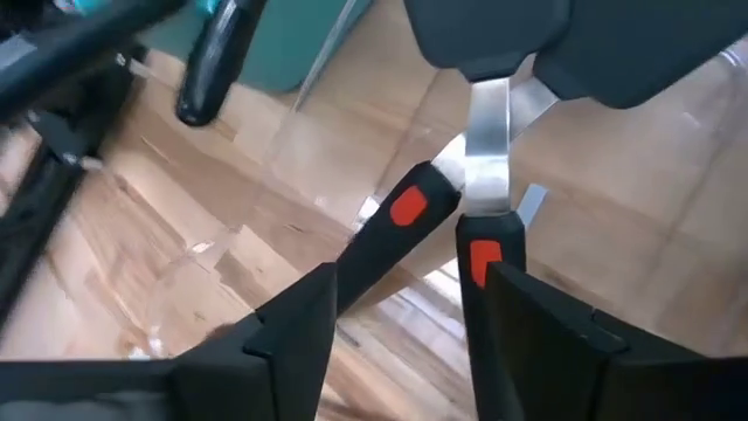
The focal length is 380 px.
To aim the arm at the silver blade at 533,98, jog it 51mm right and 44mm up.
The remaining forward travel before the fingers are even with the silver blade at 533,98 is 65mm.
